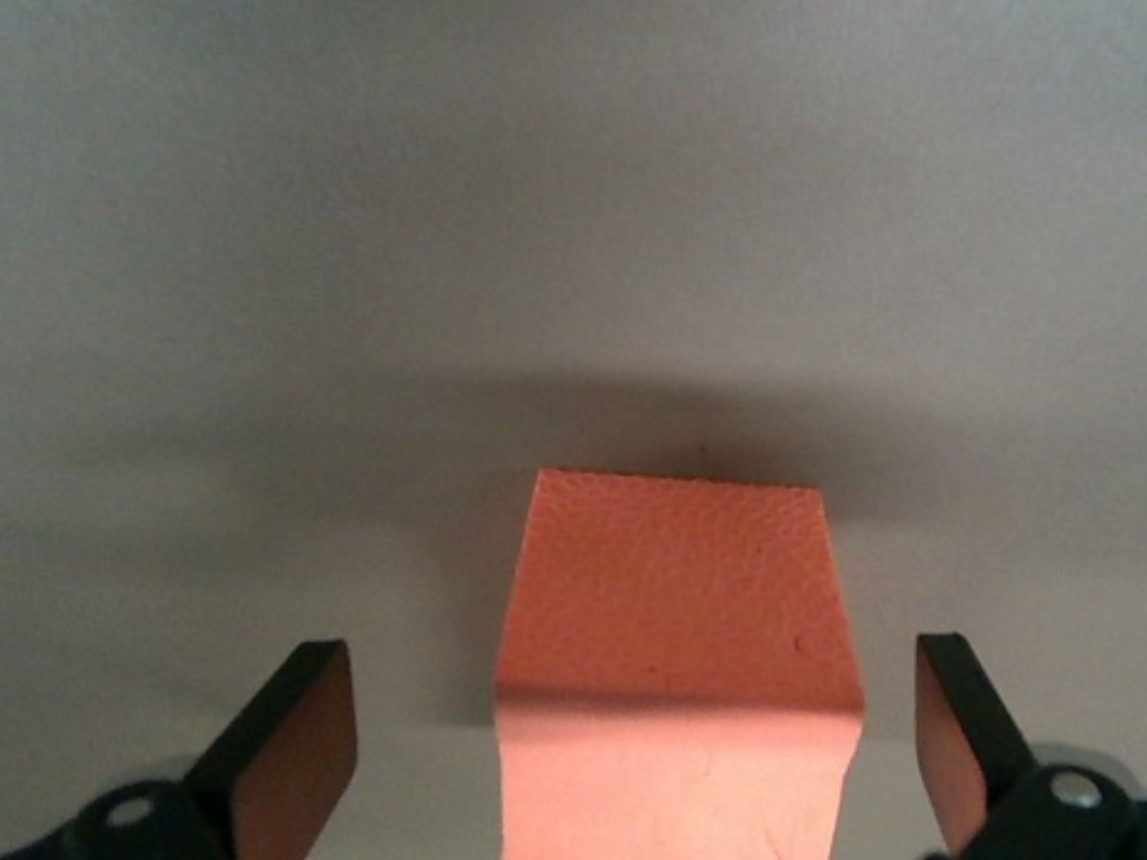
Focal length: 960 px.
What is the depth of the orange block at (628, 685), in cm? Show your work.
True size ≈ 5.4 cm
Edges: (496, 685), (860, 685)
Size in pixels = 860 − 496 = 364 px
Distance from the camera = focal length × true size ÷ size in pixels = 960 × 5.4 ÷ 364 = 14.2 cm
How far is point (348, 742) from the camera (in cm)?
14.7
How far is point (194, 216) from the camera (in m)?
0.18
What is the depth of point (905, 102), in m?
0.17
